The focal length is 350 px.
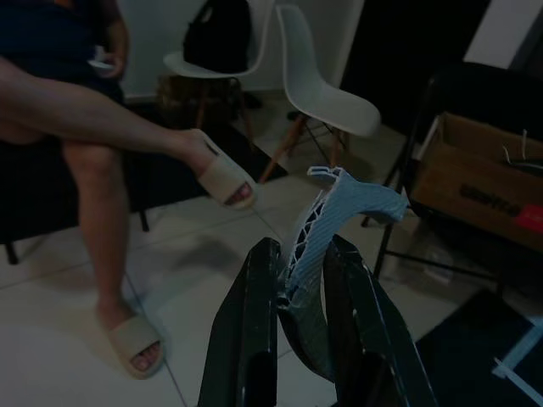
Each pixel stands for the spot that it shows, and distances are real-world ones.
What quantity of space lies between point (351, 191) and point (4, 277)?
121.2cm

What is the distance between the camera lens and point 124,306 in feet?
2.97

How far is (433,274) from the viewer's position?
1.29m

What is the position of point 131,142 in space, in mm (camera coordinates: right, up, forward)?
(-316, 131, 755)

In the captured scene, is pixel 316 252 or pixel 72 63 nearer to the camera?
pixel 316 252

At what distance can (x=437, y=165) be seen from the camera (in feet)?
2.87

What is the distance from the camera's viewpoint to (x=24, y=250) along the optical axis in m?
1.07

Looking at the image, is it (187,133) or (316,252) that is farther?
(187,133)

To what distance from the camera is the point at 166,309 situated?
1007 mm

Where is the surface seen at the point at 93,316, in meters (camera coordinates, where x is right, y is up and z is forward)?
(-0.501, -0.314, 0.947)

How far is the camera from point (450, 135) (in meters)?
1.09

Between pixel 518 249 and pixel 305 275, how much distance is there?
1060 mm

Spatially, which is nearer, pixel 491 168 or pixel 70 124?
pixel 70 124

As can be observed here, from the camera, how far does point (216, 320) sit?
7.6 cm

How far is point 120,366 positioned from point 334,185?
958 millimetres

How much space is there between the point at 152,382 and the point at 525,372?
106.1 cm

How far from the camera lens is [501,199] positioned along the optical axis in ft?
2.77
